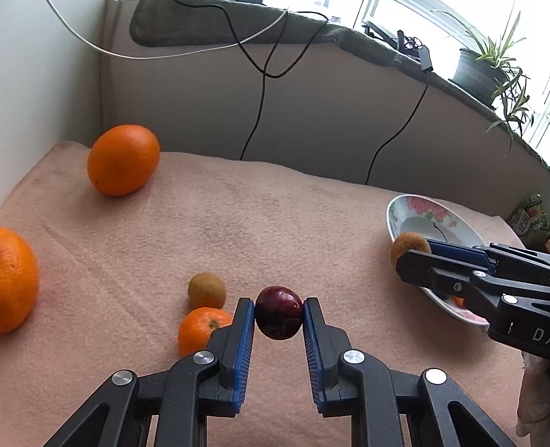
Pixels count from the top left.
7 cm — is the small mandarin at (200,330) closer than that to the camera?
Nope
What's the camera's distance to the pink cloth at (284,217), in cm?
The pink cloth at (284,217) sits about 25.5 cm away.
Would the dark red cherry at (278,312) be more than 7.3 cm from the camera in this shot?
Yep
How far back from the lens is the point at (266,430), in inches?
4.6 in or so.
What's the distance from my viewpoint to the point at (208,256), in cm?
Around 20.2 cm.
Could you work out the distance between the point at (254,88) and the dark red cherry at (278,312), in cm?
About 36.1 cm.
